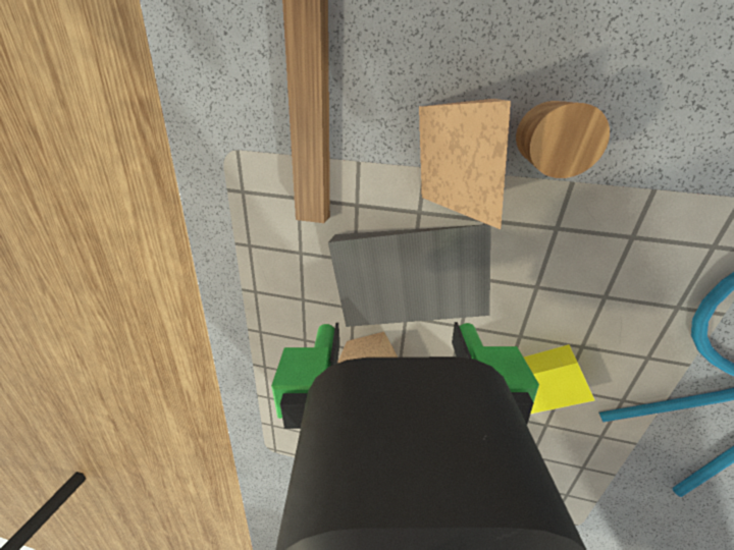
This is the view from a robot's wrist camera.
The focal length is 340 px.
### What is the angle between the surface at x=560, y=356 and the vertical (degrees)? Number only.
0

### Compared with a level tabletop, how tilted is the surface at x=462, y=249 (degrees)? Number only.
8

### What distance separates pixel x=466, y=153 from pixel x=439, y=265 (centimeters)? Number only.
7.5

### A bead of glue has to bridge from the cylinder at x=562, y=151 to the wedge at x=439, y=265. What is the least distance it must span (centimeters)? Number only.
3.7

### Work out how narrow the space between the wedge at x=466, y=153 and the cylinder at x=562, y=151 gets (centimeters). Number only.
1.1

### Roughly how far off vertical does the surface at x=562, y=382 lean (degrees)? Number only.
90

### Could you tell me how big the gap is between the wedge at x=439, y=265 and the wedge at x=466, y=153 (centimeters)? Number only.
1.7

